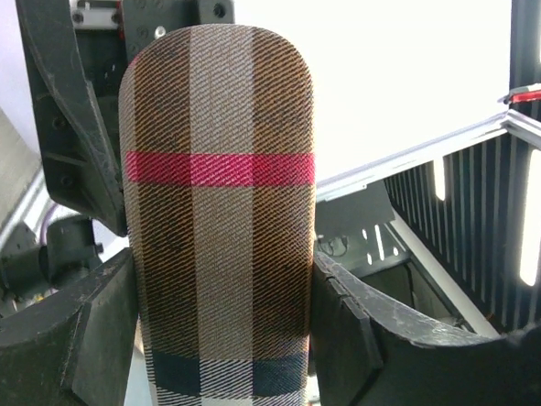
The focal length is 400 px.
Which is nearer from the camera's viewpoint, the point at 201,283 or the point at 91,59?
the point at 201,283

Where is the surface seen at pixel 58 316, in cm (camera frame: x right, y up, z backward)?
(-4.3, -2.3, -7.6)

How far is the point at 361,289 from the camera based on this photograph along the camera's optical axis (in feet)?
0.333

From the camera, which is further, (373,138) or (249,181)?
(373,138)

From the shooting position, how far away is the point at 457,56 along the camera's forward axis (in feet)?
2.542

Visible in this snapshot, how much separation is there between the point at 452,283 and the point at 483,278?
0.479m

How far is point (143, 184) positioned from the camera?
4.78 inches

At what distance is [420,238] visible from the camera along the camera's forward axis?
14.453ft

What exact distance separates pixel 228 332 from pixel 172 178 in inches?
2.10

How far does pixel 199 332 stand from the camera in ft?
0.422

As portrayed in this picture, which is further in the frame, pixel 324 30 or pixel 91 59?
pixel 324 30

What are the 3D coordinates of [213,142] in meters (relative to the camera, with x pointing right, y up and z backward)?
(-0.017, 0.018, -0.120)

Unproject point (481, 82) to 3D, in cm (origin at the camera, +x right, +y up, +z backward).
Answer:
(40.7, 23.3, -81.2)

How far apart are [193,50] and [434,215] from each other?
162.43 inches

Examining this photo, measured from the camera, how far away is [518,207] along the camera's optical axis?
8.912 feet

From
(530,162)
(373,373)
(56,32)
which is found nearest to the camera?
(373,373)

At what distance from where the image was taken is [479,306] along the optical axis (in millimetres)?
3656

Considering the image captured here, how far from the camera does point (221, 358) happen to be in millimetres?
130

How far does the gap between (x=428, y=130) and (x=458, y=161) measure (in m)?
2.654

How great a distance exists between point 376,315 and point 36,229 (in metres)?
0.667

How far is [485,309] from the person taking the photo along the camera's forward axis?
11.676 feet

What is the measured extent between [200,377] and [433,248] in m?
4.363

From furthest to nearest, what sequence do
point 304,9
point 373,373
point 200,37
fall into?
point 304,9 → point 200,37 → point 373,373
